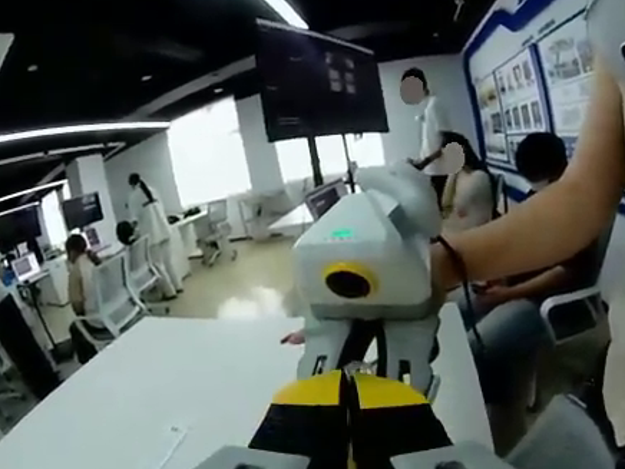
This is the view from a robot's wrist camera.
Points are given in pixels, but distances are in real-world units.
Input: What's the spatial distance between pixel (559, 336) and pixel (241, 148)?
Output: ~5.26 metres
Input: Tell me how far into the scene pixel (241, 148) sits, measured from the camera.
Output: ~5.18 metres
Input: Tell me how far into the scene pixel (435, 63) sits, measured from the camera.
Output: ~3.98 metres
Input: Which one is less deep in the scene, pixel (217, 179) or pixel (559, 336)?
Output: pixel (559, 336)
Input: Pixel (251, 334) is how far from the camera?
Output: ~0.86 metres
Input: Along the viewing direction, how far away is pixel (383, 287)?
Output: ~0.15 metres
